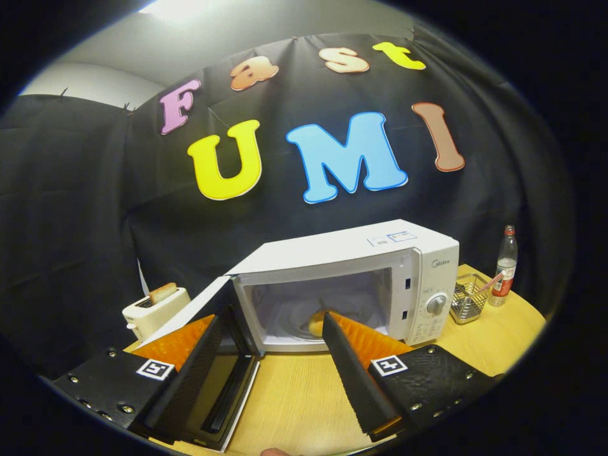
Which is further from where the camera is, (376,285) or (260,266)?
(376,285)

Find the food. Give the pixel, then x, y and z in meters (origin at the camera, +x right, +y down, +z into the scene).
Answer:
(315,323), at (0.032, 0.231, 0.397)

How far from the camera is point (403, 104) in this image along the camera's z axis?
0.535 meters

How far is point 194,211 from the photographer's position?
701 mm

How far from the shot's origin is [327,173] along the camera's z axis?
63.5 centimetres

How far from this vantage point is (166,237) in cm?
72.0

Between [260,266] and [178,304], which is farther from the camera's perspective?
[178,304]

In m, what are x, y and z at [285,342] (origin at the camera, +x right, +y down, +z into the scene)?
(-0.028, 0.258, 0.347)

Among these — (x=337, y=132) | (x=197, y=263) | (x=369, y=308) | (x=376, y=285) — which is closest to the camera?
(x=369, y=308)

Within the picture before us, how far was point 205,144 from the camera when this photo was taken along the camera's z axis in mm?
675

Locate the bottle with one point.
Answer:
(505, 266)

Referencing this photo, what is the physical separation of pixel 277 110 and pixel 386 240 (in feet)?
2.039

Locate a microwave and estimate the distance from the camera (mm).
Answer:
(360,285), 548 mm

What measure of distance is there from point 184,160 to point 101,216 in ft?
1.546

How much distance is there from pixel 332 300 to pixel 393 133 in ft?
1.993

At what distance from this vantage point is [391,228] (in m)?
0.440

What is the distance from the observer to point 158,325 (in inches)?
14.29

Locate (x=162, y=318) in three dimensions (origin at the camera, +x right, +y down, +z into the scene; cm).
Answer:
(-34.6, 26.2, 38.3)

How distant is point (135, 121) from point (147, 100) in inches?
6.57

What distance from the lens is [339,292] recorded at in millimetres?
534

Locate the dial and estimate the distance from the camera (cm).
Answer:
(436, 304), 26.2 cm
